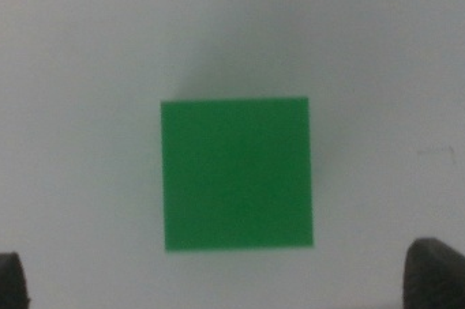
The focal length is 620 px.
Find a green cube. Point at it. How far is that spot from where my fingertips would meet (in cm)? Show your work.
Where the fingertips would meet: pixel (222, 297), depth ≈ 11.9 cm
Green cube: pixel (236, 144), depth ≈ 20.4 cm
Forward = object depth - fingertip depth = 20.4 - 11.9 = 8.5 cm
Right of the fingertips ≈ 0.8 cm
Down from the fingertips ≈ -2.8 cm
Straight-line distance = √(forward² + right² + down²) = √(8.5² + 0.8² + (-2.8)²) = 9.0 cm
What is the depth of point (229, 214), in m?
0.206
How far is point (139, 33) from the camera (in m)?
0.251
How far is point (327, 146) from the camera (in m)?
0.251
